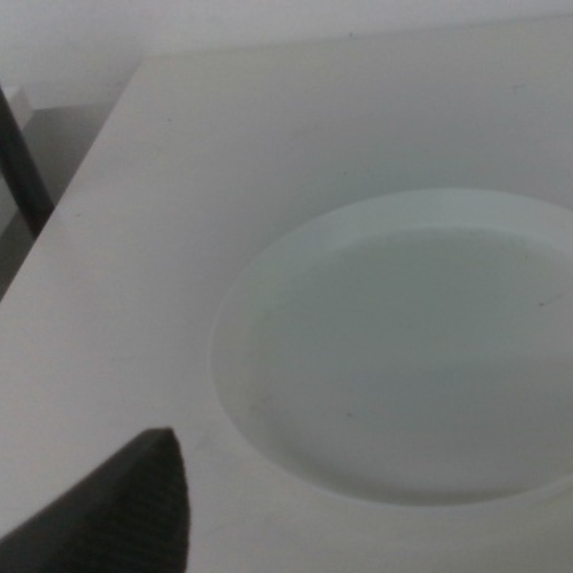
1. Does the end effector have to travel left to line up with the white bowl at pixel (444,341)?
nope
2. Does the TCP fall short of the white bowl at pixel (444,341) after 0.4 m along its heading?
nope
